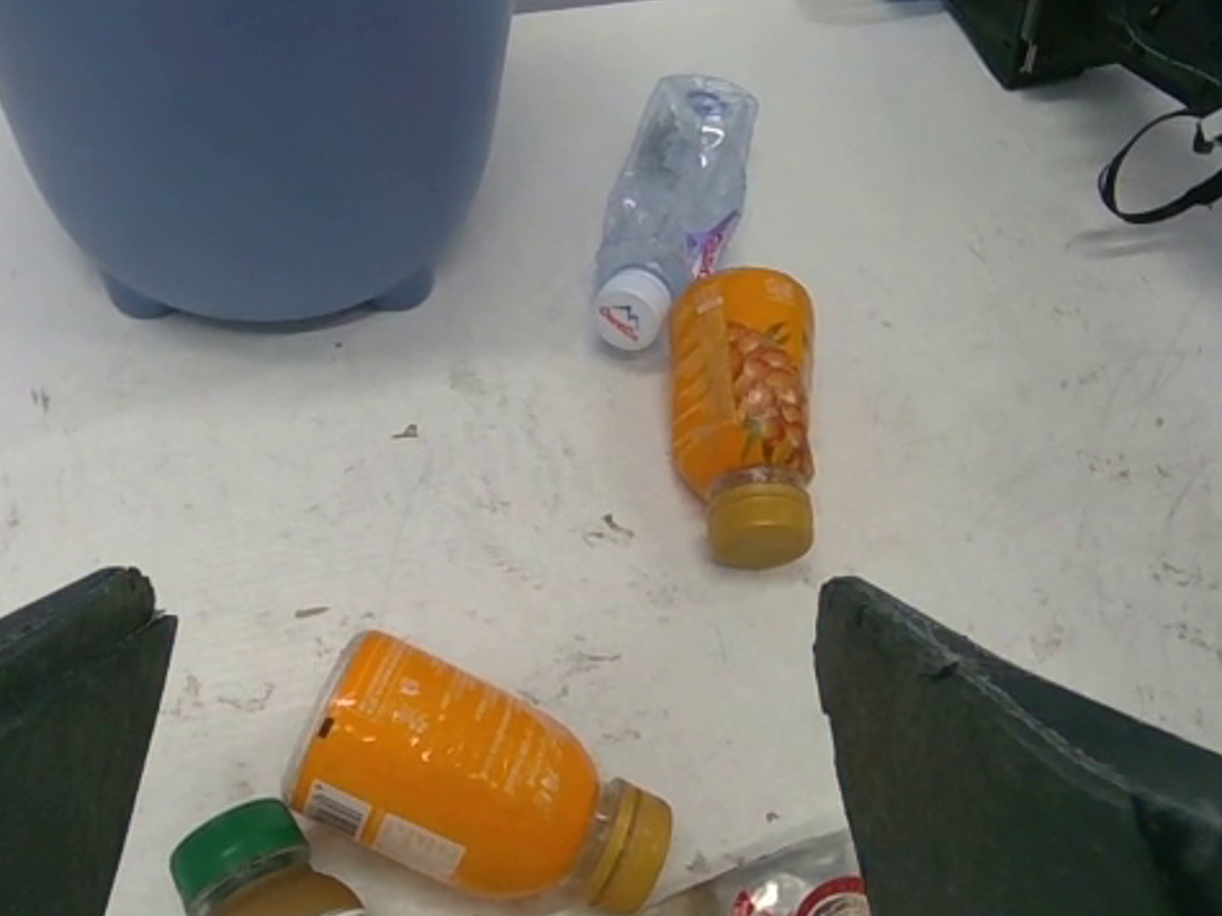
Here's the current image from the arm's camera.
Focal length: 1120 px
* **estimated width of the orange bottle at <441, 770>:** 5.8 cm
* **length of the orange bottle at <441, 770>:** 11.8 cm
